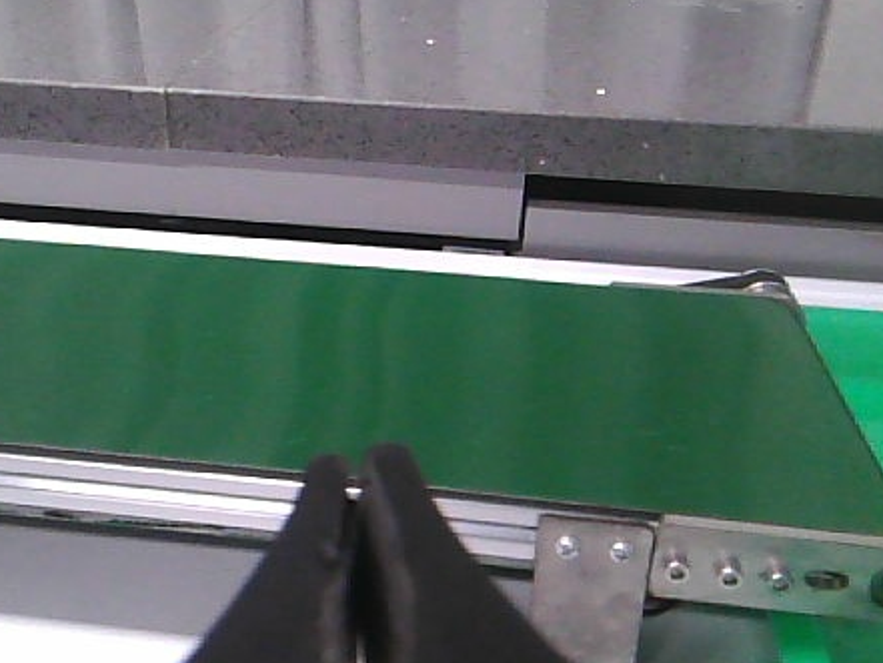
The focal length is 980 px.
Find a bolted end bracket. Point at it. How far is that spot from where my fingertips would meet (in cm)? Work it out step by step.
Where the fingertips would meet: pixel (375, 527), depth ≈ 11.7 cm
Bolted end bracket: pixel (589, 561), depth ≈ 29.9 cm
Forward = object depth − fingertip depth = 29.9 − 11.7 = 18.2 cm
Right of the fingertips ≈ 6.9 cm
Down from the fingertips ≈ 6.0 cm
Total distance = √(forward² + right² + down²) = √(18.2² + 6.9² + 6.0²) = 20.4 cm
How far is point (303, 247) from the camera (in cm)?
62.5
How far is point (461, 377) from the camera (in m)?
0.362
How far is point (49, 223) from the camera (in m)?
0.654
